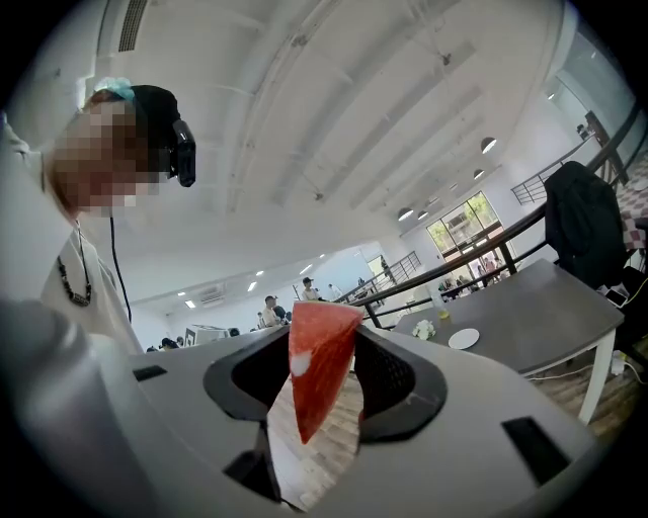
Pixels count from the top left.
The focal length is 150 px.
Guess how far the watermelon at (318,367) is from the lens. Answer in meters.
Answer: 0.07
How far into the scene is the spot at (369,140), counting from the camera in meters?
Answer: 2.95
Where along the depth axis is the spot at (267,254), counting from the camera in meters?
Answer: 2.88
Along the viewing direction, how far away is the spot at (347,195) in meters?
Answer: 4.63
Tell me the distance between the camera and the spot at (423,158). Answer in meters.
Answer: 3.87
